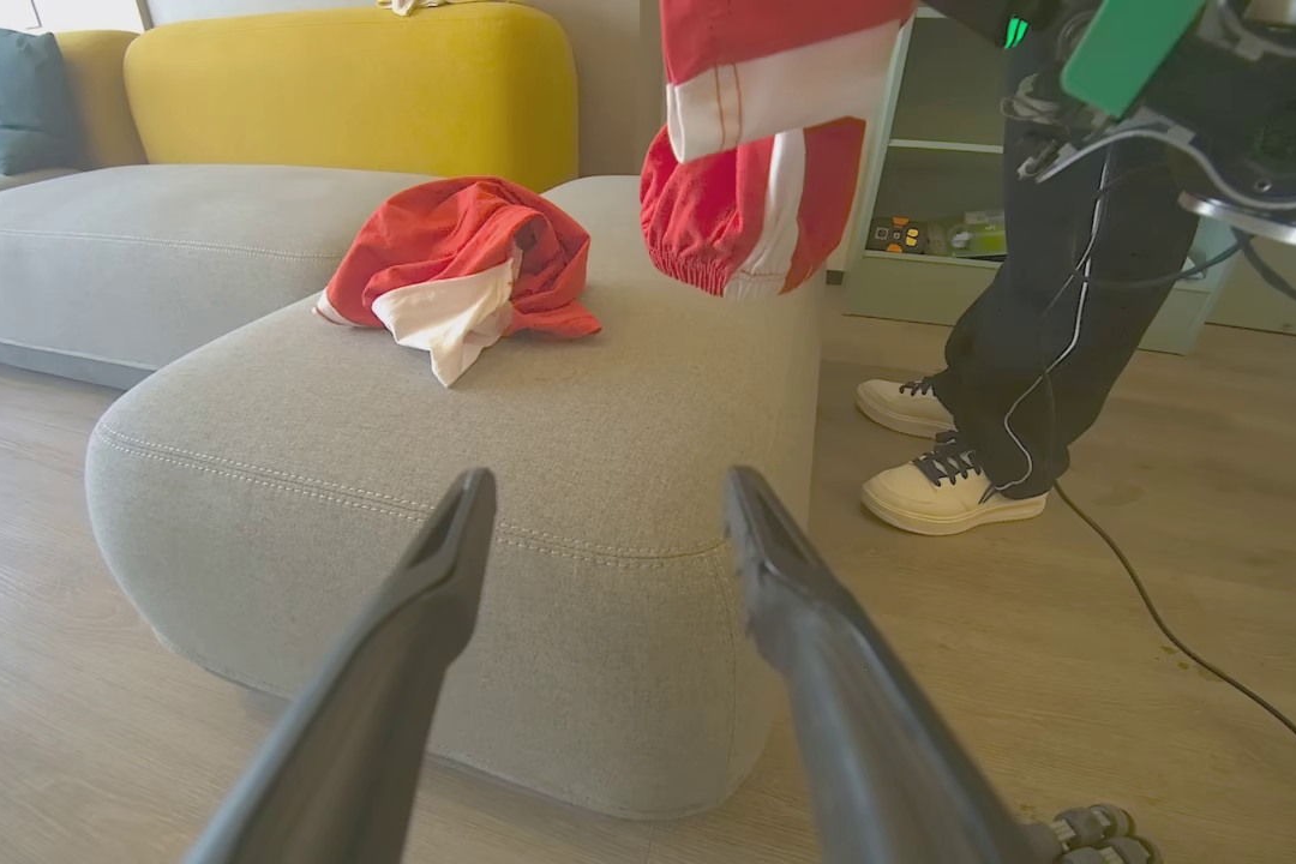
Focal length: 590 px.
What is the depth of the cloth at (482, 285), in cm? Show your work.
True size ≈ 19.5 cm
Endpoints: (369, 222), (576, 337)
Apparent size = sqrt((576 - 369)^2 + (337 - 222)^2) = 237 px
Depth = focal length * true size / apparent size = 590 * 19.5 / 237 = 48.5 cm
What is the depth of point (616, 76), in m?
1.31
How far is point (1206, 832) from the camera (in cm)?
50.9
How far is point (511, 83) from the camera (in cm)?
116.8
